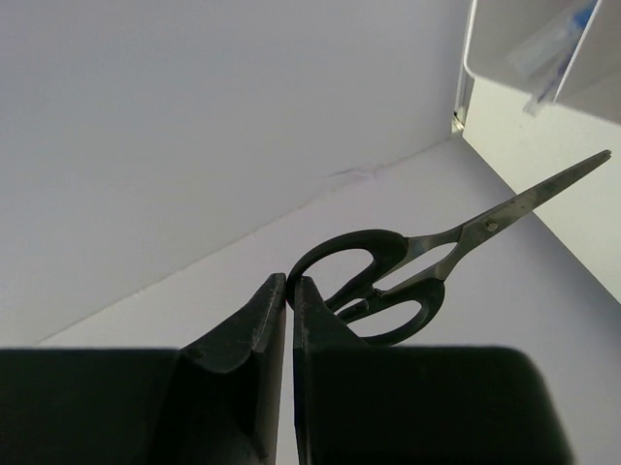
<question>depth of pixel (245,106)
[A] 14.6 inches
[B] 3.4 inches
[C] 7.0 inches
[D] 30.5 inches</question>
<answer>A</answer>
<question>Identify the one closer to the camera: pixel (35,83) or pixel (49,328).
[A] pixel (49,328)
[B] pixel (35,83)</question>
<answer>B</answer>
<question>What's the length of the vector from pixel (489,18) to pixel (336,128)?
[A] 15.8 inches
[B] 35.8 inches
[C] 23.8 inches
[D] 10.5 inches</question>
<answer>D</answer>
